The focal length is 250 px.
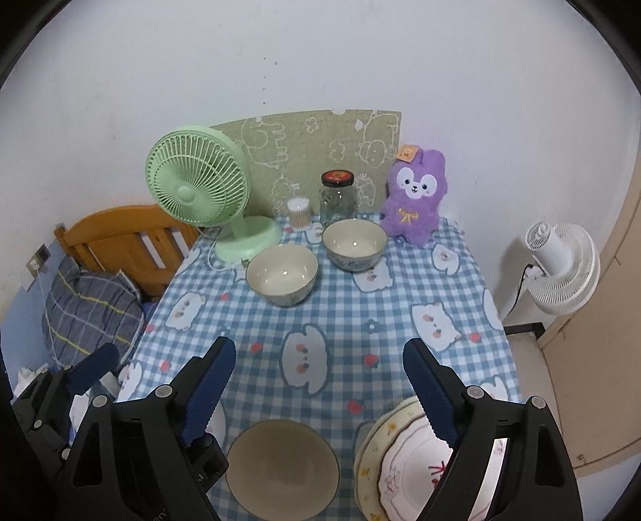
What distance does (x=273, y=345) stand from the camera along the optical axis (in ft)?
1.277

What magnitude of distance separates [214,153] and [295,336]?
0.328 metres

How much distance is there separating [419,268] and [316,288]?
8.54 inches

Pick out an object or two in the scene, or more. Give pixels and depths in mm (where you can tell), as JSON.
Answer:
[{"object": "card sheet", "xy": [317, 148], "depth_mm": 523}, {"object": "plain bowl", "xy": [283, 467], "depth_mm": 218}, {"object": "striped pillow", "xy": [88, 309]}, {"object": "purple plush", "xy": [415, 198], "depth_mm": 481}, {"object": "jar", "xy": [337, 197], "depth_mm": 511}, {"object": "worktop", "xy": [401, 289], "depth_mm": 444}]

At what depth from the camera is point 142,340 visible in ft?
1.328

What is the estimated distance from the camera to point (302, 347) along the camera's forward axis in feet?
1.266

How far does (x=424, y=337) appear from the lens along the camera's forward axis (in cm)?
37.3

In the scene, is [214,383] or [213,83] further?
[213,83]

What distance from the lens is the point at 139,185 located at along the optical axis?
58.1 cm

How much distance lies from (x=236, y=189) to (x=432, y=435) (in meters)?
0.476

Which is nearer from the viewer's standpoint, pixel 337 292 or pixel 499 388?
pixel 499 388

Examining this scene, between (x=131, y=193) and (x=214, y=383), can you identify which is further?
(x=131, y=193)

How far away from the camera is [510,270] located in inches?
28.61

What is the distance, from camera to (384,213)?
0.545m

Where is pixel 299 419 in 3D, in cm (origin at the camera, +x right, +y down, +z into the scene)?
(-2.8, 20.1, 30.2)

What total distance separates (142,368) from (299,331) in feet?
1.046

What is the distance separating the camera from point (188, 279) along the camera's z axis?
51.6cm

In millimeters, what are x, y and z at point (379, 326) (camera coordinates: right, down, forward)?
(101, 86, 401)
